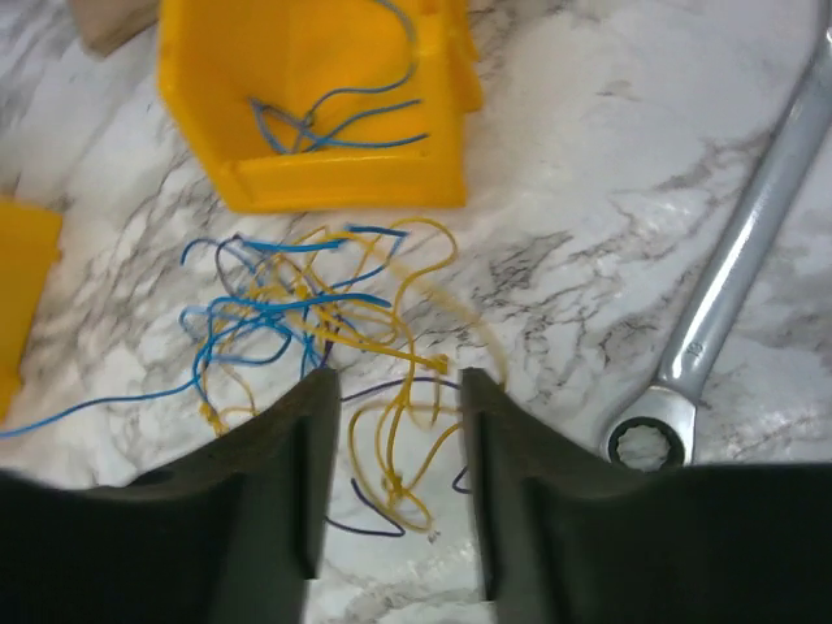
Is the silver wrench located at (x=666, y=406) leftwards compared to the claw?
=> nope
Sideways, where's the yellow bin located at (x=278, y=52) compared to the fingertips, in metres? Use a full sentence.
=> The left/right displacement of the yellow bin located at (x=278, y=52) relative to the tool tip is 0.067 metres left.
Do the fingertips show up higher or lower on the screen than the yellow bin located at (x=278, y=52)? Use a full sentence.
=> In the photo, the fingertips appear lower than the yellow bin located at (x=278, y=52).
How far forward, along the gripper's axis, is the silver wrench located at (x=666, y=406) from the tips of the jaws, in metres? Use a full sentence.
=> The forward offset of the silver wrench located at (x=666, y=406) from the gripper's fingertips along the gripper's pointing direction is 0.022 metres.
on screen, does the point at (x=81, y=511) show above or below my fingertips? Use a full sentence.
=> The point at (x=81, y=511) appears below the fingertips in the image.
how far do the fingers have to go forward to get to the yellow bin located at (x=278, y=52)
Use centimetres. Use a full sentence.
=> The forward offset of the yellow bin located at (x=278, y=52) from the gripper's fingertips along the gripper's pointing direction is 19.7 centimetres.
